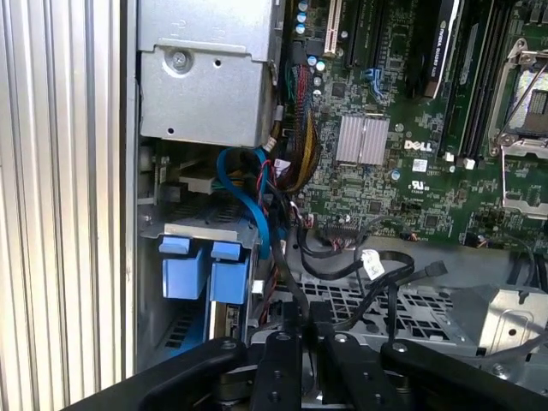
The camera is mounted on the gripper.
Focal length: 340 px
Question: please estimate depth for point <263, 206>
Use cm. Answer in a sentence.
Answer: From the lens, point <263, 206> is about 25.2 centimeters away.

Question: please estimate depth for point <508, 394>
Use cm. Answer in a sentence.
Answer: From the lens, point <508, 394> is about 8.0 centimeters away.

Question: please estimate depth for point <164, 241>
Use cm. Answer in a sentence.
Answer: From the lens, point <164, 241> is about 20.0 centimeters away.

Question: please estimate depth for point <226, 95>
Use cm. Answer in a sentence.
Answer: From the lens, point <226, 95> is about 17.4 centimeters away.

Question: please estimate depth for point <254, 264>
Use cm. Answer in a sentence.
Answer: From the lens, point <254, 264> is about 23.0 centimeters away.

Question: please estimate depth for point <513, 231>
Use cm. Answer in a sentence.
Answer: From the lens, point <513, 231> is about 33.2 centimeters away.

